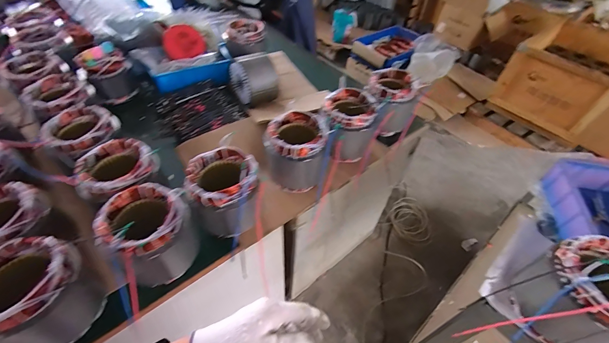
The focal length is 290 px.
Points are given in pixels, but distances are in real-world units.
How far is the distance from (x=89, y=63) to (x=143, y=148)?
0.553 meters

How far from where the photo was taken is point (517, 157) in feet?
6.404

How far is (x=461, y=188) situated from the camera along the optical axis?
2.019 meters

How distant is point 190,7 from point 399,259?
6.545 feet

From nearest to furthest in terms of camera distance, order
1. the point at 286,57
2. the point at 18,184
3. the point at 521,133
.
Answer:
the point at 18,184
the point at 286,57
the point at 521,133

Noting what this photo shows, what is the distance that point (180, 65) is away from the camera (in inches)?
40.86

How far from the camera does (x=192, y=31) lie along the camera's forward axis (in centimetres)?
106.8

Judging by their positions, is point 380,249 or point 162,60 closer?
point 162,60

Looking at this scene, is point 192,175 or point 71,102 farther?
point 71,102

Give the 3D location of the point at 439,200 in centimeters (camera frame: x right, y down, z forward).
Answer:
(91.6, 19.4, 196.8)

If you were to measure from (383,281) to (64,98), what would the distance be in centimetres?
152.5

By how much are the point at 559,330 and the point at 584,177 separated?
42.9 centimetres

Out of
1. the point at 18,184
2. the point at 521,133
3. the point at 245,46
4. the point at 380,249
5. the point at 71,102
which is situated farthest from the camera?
the point at 521,133

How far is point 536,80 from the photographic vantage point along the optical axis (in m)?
2.130

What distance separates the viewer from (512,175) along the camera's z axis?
6.248 feet

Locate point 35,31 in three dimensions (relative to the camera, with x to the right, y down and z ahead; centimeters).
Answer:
(-94.0, -49.0, 101.6)

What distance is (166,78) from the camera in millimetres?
1035

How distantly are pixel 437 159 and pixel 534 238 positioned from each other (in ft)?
5.637

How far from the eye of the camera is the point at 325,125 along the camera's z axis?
27.15 inches

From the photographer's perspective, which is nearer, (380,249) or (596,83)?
(380,249)

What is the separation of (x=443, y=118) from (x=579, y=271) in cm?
239.4

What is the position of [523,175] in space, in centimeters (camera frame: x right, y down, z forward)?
(140.0, 2.5, 185.5)

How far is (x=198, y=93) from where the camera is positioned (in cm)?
104.2
